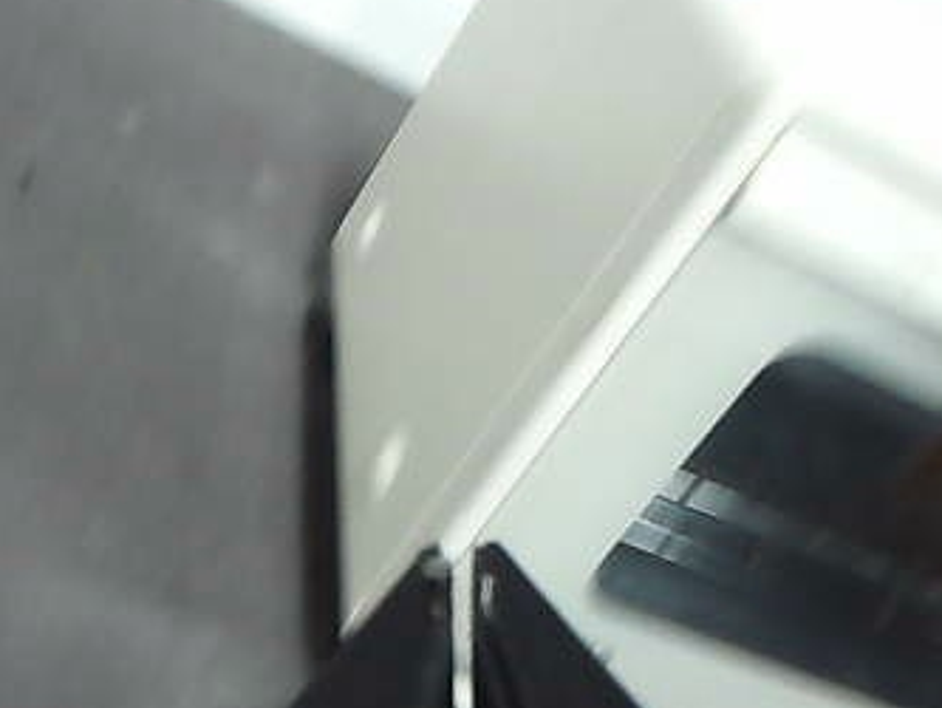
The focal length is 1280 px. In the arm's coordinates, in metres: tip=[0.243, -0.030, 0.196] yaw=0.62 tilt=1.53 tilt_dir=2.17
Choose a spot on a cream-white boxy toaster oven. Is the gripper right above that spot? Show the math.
Cream-white boxy toaster oven: at (900, 423)
Spot straight below the gripper: below the image
Offset right in the image ≈ 0.121 m
Offset up in the image ≈ 0.149 m
Image right, in the arm's axes = (cos(yaw), sin(yaw)) = (cos(0.62), sin(0.62)) = (0.814, 0.581)
Image up, in the arm's axes = (-sin(yaw), cos(yaw)) = (-0.581, 0.814)
Move = offset right * image right + offset up * image up = 0.121 * (0.814, 0.581) + 0.149 * (-0.581, 0.814) = (0.012, 0.192) m
New position = tip + move = (0.243, -0.030) + (0.012, 0.192) = (0.255, 0.162) m
Length of the move = sqrt(0.012^2 + 0.192^2) = 0.192 m
Lined up (within 0.02 m)? 0.192 >= 0.02, so no
